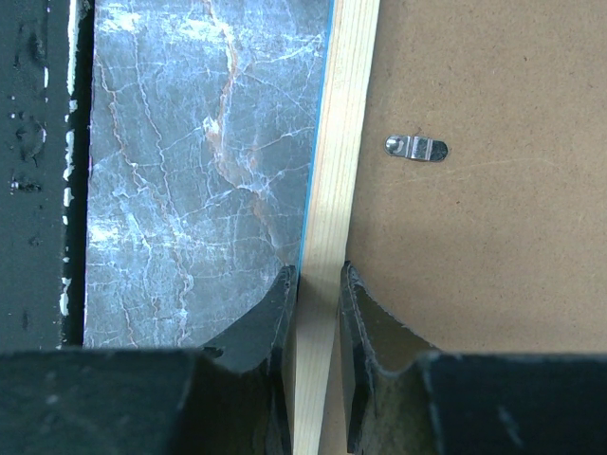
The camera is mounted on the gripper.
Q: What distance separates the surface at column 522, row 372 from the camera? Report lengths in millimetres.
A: The camera is 32 mm from the surface at column 522, row 372.
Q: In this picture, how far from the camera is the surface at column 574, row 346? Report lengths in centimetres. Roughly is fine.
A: It's 16 cm away.
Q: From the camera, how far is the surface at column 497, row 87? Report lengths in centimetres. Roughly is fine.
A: The camera is 14 cm from the surface at column 497, row 87.
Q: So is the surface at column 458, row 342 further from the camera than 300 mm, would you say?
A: no
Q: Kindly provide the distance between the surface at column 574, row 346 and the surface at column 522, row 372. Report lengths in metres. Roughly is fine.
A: Looks like 0.16 m.
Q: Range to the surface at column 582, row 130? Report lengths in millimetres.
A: Depth: 144 mm.
